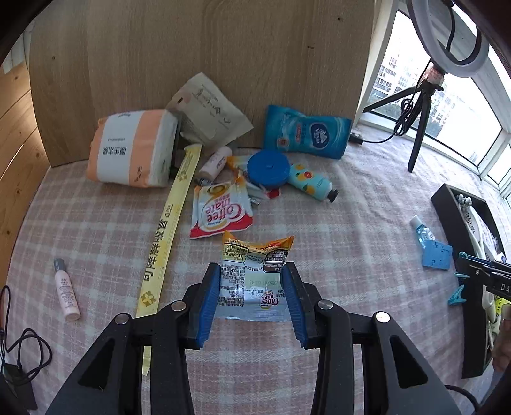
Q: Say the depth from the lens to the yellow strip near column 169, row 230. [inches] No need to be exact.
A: Estimated at 7 inches.
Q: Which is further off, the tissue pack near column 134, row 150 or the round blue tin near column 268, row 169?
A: The round blue tin is the more distant one.
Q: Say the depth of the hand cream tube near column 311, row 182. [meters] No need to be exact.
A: I'd estimate 0.21 meters.
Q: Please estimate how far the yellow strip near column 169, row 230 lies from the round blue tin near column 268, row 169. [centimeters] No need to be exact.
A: Estimated: 12 centimeters.
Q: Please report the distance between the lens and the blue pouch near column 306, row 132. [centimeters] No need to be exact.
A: Its depth is about 24 centimeters.
